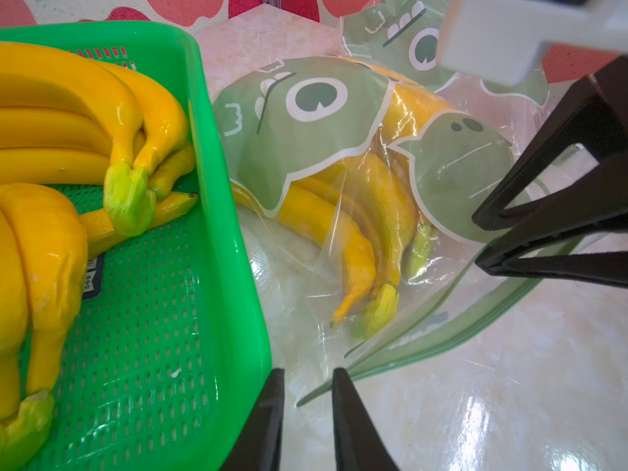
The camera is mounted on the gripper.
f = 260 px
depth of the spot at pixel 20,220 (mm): 152
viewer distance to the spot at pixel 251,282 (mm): 121
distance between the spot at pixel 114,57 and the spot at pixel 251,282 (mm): 281
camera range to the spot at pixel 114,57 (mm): 253
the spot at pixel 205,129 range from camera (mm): 175
